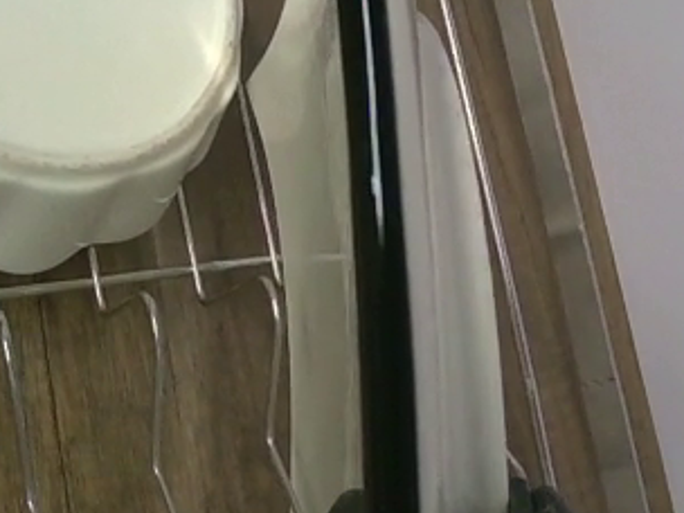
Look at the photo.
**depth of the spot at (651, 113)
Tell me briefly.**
42.2cm, roughly.

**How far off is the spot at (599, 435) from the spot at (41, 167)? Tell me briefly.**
I'd say 29.9cm.

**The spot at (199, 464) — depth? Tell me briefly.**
30.0cm from the camera.

